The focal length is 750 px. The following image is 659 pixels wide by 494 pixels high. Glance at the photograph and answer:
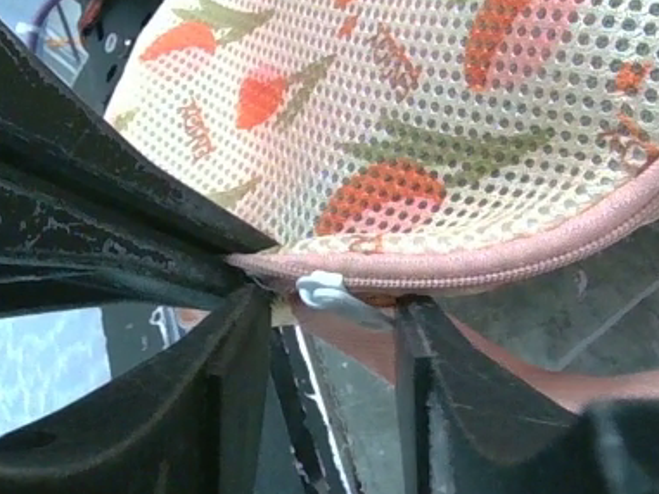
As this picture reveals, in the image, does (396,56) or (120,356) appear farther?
(120,356)

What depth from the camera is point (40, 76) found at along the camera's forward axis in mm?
120

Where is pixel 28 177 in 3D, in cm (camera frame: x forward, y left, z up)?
(12.2, 4.8, 1.1)

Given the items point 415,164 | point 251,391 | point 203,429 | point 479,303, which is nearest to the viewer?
point 203,429

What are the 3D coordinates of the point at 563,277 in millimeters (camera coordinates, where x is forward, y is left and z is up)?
(179, -56, -7)

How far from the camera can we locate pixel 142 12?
35.3cm

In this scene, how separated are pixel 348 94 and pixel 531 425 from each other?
107 millimetres

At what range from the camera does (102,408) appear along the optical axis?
0.087 metres

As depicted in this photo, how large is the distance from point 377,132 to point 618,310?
67 millimetres

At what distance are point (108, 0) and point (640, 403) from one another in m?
0.394

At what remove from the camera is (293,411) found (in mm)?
245

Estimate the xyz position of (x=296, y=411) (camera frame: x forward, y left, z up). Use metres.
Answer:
(0.243, 0.010, -0.052)

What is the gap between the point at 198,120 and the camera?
20.6cm

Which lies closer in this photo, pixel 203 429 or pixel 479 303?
pixel 203 429

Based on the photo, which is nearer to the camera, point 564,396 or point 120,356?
point 564,396

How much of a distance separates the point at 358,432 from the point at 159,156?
9.8 cm

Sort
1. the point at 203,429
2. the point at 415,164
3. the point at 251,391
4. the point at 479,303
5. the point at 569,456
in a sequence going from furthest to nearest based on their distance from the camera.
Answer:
the point at 479,303
the point at 415,164
the point at 251,391
the point at 203,429
the point at 569,456

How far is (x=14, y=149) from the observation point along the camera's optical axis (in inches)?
4.68

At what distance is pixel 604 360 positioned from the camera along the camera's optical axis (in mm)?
168

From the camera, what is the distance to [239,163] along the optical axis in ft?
0.625

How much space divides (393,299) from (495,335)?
6.3 cm

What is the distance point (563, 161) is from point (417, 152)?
3.2 centimetres

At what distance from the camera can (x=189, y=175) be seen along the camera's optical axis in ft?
0.656
